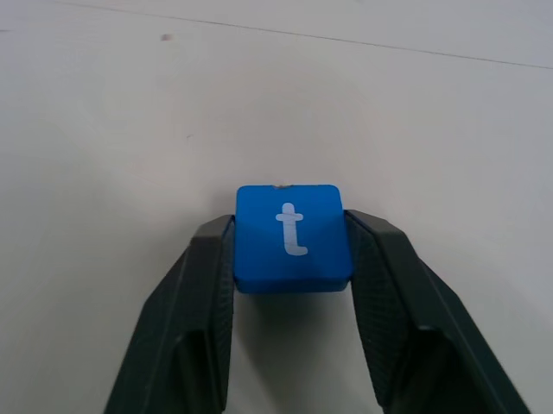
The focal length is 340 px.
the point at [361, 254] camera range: 8 centimetres
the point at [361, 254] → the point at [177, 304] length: 4 centimetres
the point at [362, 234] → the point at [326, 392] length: 4 centimetres
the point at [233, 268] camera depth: 9 centimetres
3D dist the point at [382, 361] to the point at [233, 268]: 4 centimetres
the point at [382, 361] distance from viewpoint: 7 centimetres
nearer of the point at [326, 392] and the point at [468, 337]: the point at [468, 337]
